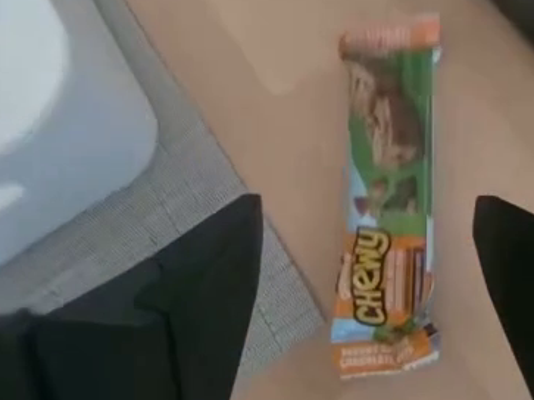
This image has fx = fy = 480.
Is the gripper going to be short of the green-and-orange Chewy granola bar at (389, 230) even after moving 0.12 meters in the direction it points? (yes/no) no
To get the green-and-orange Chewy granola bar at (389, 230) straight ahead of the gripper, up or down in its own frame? down
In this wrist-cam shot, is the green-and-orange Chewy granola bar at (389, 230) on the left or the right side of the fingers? right
